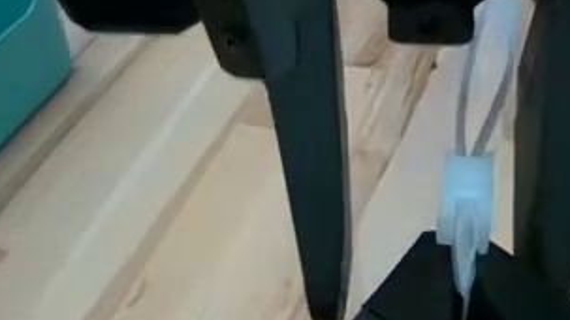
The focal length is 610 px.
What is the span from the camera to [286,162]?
0.105 meters

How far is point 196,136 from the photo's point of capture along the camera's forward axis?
0.450 metres

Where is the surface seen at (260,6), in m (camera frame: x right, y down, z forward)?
(-0.004, -0.028, 0.114)

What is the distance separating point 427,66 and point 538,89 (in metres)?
0.378

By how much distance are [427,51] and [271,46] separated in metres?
0.396

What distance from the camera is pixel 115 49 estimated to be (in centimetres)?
54.5

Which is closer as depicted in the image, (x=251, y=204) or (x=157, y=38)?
(x=251, y=204)

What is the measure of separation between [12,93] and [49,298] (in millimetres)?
166

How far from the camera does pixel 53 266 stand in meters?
0.383

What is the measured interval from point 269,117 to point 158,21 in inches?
11.21

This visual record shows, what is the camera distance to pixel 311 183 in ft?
0.337

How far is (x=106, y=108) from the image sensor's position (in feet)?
1.600

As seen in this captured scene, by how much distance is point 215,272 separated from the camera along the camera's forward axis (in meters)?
0.362

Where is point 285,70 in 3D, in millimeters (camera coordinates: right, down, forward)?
(0, -16, 109)

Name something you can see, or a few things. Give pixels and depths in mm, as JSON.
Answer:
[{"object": "thin white bandage strip", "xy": [465, 209], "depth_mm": 97}]

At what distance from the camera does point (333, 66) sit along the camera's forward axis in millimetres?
107

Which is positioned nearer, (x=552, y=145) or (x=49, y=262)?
(x=552, y=145)

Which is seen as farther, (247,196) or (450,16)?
(247,196)
